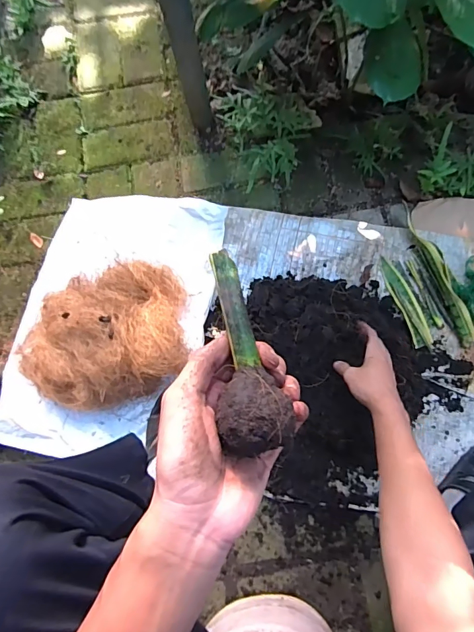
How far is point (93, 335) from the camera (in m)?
0.693
